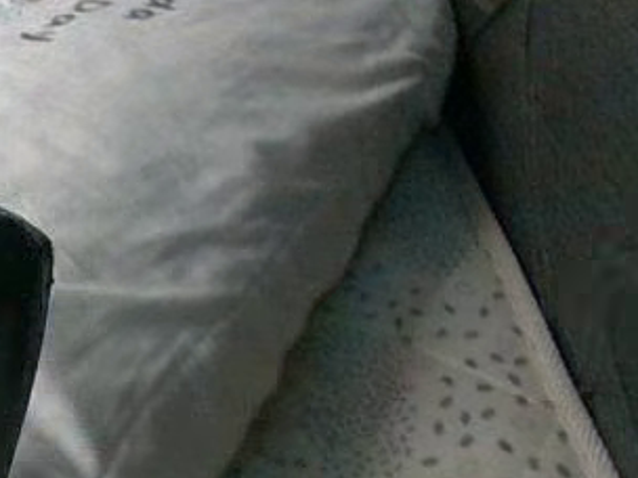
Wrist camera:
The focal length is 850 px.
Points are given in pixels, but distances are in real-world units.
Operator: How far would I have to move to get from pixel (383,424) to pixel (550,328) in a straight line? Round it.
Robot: Estimated: 11 cm.
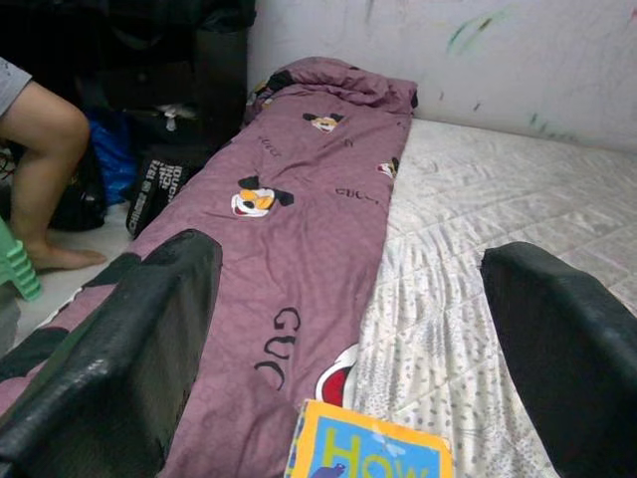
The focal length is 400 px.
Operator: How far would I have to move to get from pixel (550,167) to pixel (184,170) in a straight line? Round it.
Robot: Estimated: 103 cm.
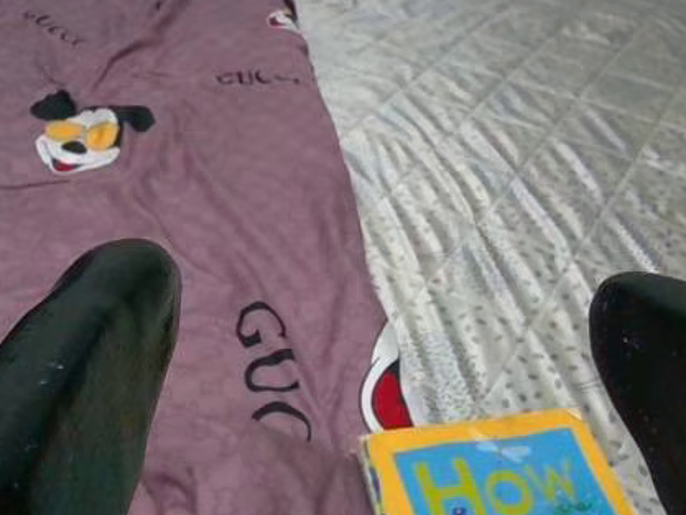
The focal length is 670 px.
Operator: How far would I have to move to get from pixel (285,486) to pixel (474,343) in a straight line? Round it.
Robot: Estimated: 22 cm.
